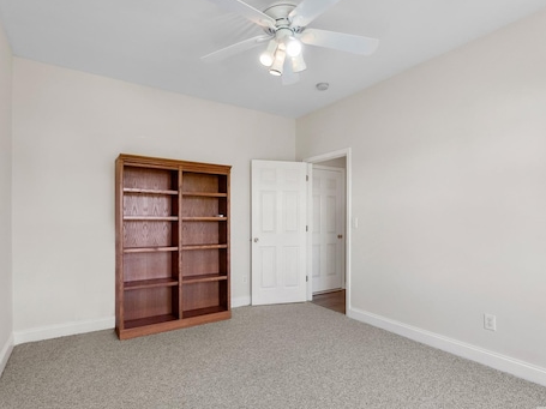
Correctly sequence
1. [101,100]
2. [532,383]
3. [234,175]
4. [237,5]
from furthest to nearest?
1. [234,175]
2. [101,100]
3. [532,383]
4. [237,5]

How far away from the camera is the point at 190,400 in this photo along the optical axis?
2008 millimetres

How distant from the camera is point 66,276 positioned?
3178mm

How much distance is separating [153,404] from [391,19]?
317cm

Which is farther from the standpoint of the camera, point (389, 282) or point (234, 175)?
point (234, 175)

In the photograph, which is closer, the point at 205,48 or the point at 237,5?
the point at 237,5

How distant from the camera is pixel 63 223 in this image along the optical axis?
3183 millimetres

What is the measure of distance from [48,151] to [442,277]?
3.93 m

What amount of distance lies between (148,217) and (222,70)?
1.69 m

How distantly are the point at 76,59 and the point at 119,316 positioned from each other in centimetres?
248

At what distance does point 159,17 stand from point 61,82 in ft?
4.90

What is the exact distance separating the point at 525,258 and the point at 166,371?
2.85 metres

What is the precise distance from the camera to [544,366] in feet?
7.23

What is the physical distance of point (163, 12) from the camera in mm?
2409

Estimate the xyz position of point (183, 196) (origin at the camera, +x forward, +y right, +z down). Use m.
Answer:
(3.68, -1.03, -0.09)

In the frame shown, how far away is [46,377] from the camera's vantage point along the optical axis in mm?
2284

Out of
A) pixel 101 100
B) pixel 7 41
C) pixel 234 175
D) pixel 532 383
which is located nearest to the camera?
pixel 532 383

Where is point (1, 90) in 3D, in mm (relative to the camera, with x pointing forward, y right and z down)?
(2611, -2157, -898)

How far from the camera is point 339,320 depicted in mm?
3639

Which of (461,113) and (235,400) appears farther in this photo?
(461,113)

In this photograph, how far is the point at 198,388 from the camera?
2156 mm

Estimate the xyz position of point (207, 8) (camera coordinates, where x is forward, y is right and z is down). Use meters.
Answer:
(2.37, -0.47, -1.39)

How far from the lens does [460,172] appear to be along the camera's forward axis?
9.15ft
